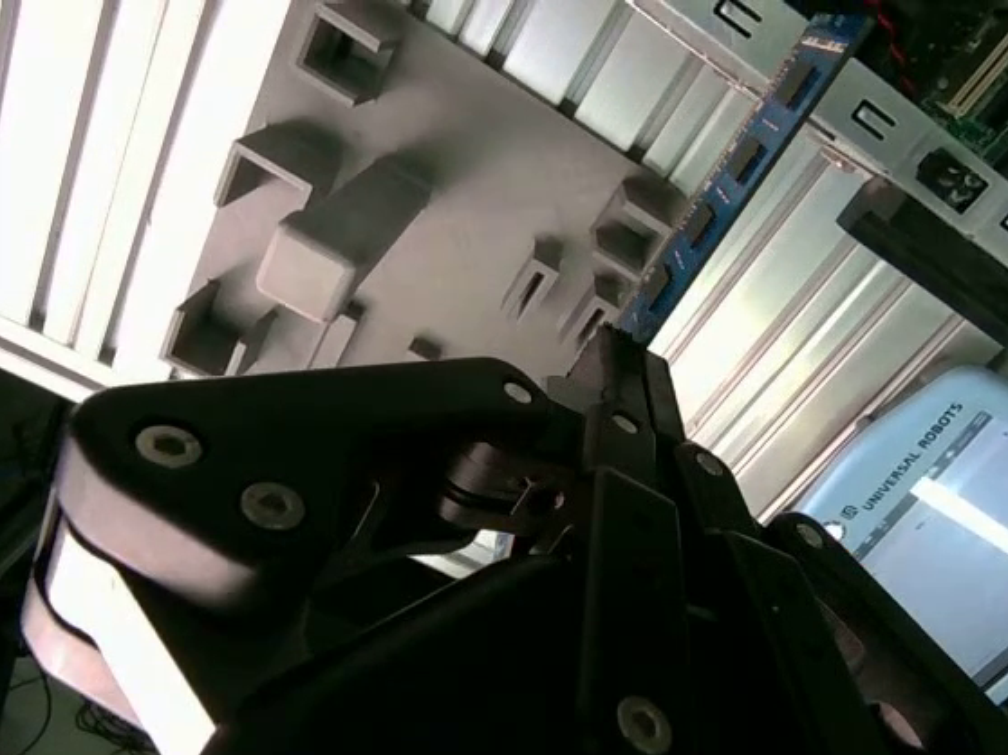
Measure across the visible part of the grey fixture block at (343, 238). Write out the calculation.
True size ≈ 2.9 cm
Opposite edges: (306, 208), (376, 265)
Size in the image = √((376 - 306)² + (265 - 208)²) = 90 px
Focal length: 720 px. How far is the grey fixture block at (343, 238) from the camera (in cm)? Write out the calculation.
Depth = focal length · true size / size in the image = 720 · 2.9 / 90 = 23.2 cm
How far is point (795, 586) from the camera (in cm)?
9.5
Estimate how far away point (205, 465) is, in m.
0.073
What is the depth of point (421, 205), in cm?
35.0
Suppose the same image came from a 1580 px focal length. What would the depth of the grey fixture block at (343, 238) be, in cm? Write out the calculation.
Depth = focal length · true size / size in the image = 1580 · 2.9 / 90 = 50.9 cm
